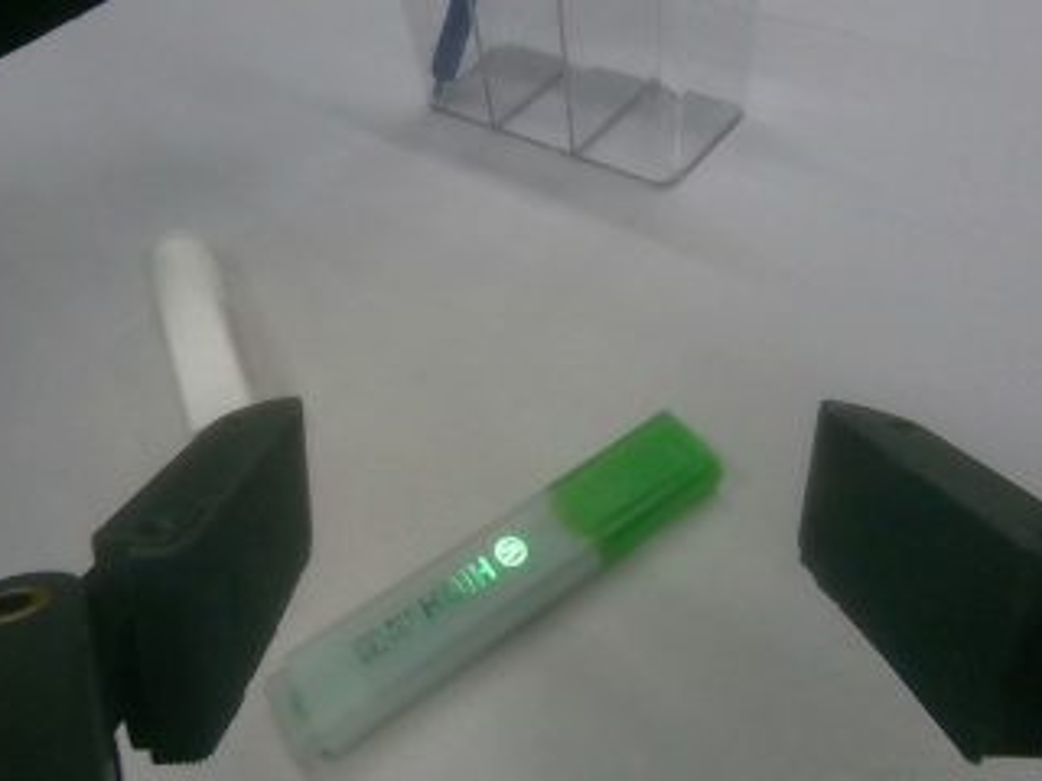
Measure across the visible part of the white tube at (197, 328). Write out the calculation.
True size ≈ 2.0 cm
Edges: (167, 337), (230, 320)
Apparent size = √((230 - 167)² + (337 - 320)²) = 65 px
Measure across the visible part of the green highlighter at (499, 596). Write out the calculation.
True size ≈ 2.3 cm
Edges: (462, 544), (520, 626)
Apparent size = √((520 - 462)² + (626 - 544)²) = 100 px
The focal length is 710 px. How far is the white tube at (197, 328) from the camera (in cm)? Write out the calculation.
Depth = focal length × true size / apparent size = 710 × 2.0 / 65 = 21.8 cm
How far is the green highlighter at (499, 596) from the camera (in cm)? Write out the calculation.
Depth = focal length × true size / apparent size = 710 × 2.3 / 100 = 16.3 cm
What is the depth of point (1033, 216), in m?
0.223
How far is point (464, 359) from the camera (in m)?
0.227
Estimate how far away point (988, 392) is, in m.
0.189
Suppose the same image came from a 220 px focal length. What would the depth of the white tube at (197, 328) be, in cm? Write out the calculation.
Depth = focal length × true size / apparent size = 220 × 2.0 / 65 = 6.8 cm
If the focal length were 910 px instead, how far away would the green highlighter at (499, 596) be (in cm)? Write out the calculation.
Depth = focal length × true size / apparent size = 910 × 2.3 / 100 = 20.9 cm
